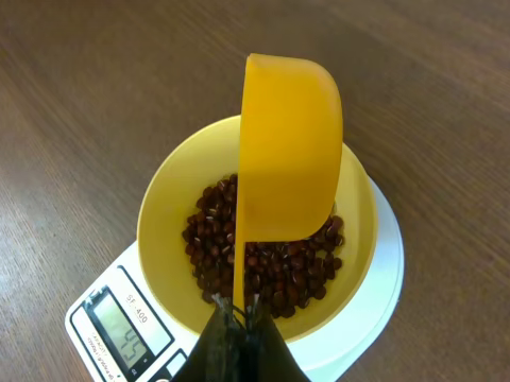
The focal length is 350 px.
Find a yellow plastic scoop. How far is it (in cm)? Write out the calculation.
Location: (292, 116)
Edge pixels: (239, 180), (335, 184)
Span in pixels = √((335 − 239)² + (184 − 180)²) = 96 px
Physical span ≈ 3.0 cm
Distance from the camera = focal length × physical span ÷ span in pixels = 350 × 3.0 ÷ 96 = 10.9 cm
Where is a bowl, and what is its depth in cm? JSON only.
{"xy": [202, 160], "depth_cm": 20.7}
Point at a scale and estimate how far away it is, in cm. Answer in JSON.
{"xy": [134, 345], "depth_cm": 22.4}
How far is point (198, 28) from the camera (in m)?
0.351
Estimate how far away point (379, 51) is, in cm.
29.3
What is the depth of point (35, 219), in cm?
30.4
